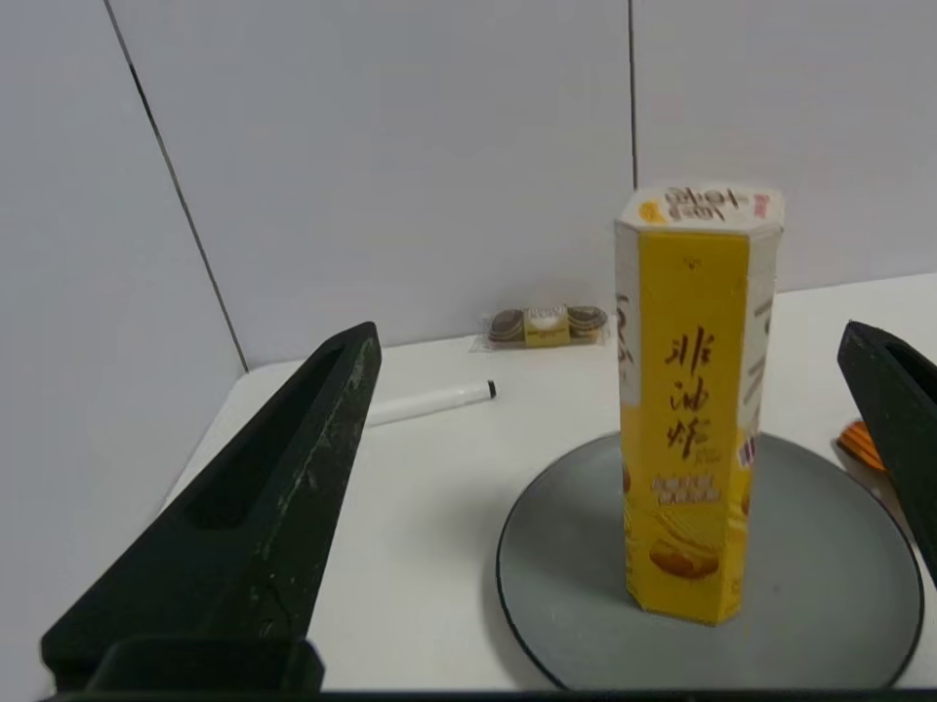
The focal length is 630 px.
How wide do my fingers need to spread to hold the box located at (694, 410) (centimetres)?
Answer: 5.7
Seen from the camera, which is farther off, the box located at (694, 410) or the plate located at (842, 585)?
Answer: plate
